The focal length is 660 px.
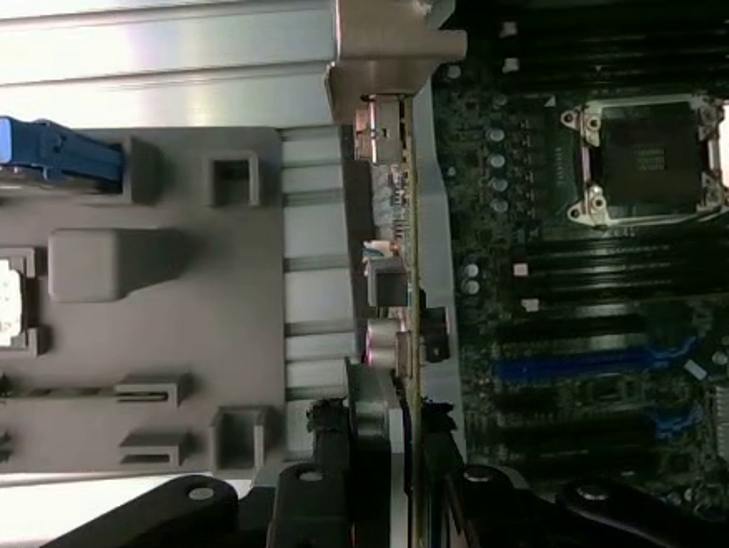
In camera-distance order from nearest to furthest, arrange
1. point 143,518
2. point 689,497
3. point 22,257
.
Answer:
point 143,518 → point 22,257 → point 689,497

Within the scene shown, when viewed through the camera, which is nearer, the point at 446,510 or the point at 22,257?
the point at 446,510

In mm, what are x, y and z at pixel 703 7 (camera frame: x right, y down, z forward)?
(198, -156, 378)

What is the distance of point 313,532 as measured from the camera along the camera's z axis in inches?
3.60

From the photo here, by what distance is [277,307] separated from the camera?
398mm

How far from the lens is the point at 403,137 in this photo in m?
0.144

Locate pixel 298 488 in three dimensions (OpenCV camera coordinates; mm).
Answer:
(-10, 34, 105)

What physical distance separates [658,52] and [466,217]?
0.487 feet

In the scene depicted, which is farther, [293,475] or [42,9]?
[42,9]

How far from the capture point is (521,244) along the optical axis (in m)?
0.386

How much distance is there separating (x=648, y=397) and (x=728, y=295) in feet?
0.252

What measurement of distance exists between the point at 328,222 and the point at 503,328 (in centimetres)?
12.1

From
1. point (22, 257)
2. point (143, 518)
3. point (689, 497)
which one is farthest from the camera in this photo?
point (689, 497)

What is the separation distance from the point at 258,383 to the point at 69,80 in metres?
0.218

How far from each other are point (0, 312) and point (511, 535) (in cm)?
36.4

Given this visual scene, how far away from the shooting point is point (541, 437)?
0.396 metres

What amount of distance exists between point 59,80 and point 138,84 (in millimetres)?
49

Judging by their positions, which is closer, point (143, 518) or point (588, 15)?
point (143, 518)

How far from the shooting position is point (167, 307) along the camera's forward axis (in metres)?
0.393

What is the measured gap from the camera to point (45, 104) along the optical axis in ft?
1.270

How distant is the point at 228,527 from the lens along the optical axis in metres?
0.100

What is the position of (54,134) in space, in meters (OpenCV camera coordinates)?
(-0.126, -0.057, 0.258)

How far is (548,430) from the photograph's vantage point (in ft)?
1.299
